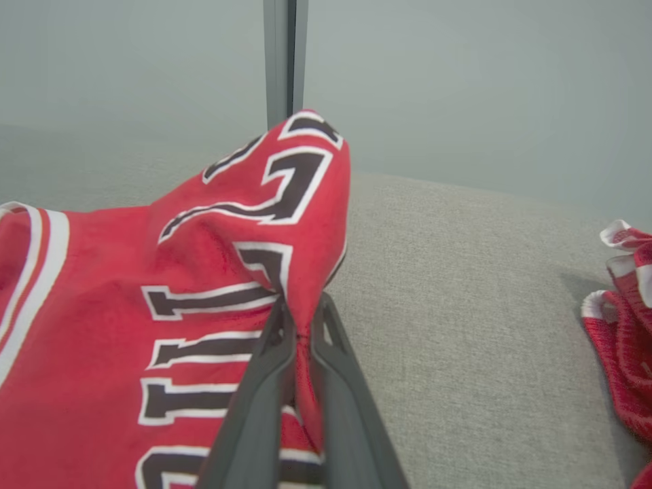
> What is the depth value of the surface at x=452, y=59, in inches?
21.4 inches
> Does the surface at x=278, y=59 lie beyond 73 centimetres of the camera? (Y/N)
N
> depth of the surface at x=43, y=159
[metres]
0.296 metres
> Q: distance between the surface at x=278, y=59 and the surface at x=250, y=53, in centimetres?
4.8 centimetres
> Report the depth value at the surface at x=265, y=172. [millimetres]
103 millimetres
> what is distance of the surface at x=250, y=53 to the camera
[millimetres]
580 millimetres
